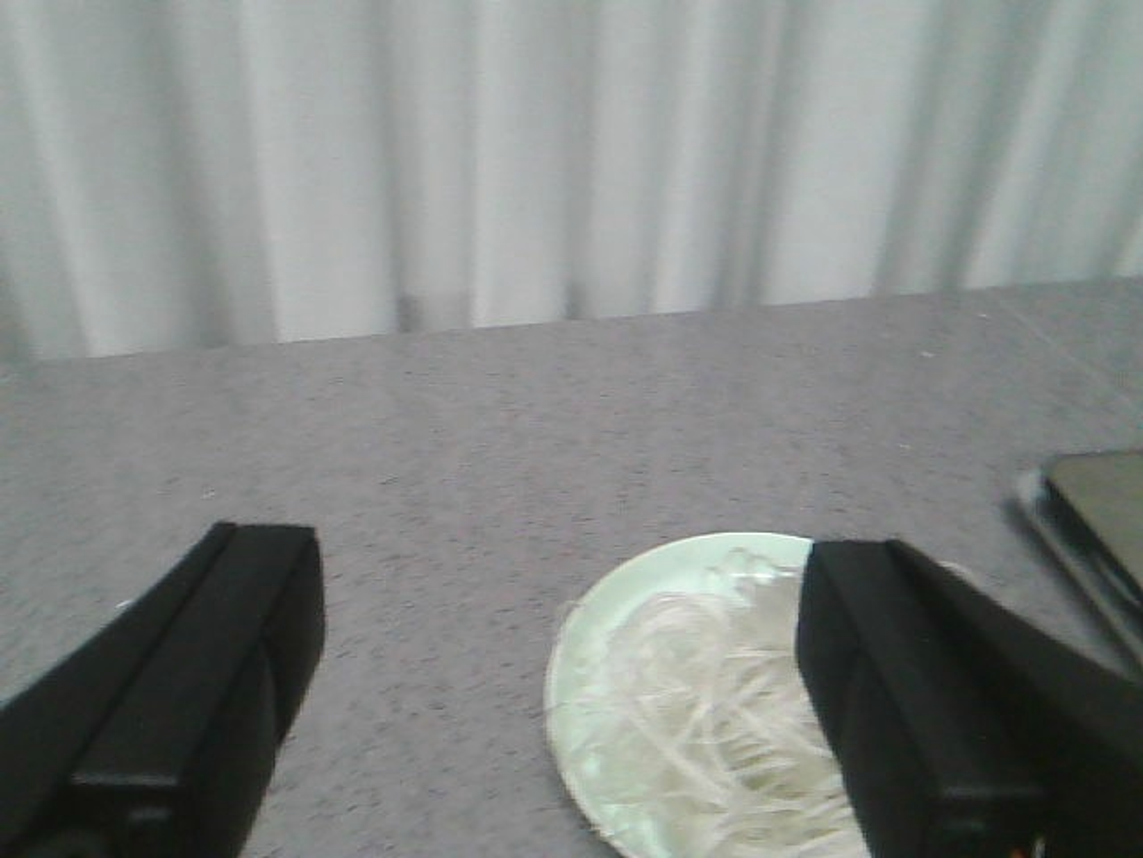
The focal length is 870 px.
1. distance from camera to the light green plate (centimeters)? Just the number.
42.0
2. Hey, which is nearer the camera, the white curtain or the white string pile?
white string pile
